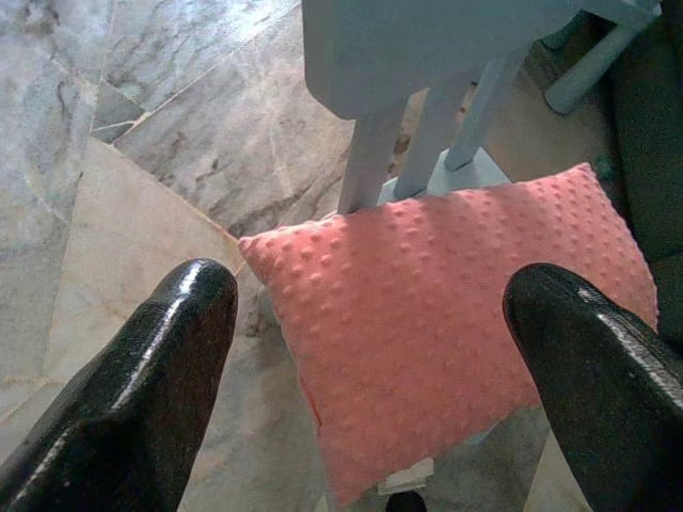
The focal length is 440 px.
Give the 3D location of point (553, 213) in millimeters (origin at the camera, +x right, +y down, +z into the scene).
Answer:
(219, -46, 455)

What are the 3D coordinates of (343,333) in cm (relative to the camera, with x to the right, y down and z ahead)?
(-0.2, 6.1, 34.8)

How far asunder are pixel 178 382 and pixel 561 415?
70mm

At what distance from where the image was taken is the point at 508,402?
374mm

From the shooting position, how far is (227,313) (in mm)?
91

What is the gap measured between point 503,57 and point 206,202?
0.526 m

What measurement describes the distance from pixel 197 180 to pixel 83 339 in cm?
31.4

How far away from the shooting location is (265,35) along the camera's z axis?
924 mm

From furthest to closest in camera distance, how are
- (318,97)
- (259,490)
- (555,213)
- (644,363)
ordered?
(259,490), (555,213), (318,97), (644,363)

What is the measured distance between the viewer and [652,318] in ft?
1.547

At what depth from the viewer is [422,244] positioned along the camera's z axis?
397 mm

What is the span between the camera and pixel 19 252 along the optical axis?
0.644 m

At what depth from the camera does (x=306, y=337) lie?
0.356 meters

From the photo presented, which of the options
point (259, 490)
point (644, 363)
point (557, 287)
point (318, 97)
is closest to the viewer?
point (644, 363)

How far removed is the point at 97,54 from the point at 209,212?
0.377m

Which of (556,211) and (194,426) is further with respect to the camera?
(556,211)

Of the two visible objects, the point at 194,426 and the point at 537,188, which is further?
the point at 537,188

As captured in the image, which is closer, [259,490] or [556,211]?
[556,211]

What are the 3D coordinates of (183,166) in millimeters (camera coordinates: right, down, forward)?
(-289, -161, 765)

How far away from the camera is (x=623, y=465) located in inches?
2.58

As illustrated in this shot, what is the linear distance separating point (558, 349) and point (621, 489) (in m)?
0.024

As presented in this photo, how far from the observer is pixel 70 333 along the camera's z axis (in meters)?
0.626

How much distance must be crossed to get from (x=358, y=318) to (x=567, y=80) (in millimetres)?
1008
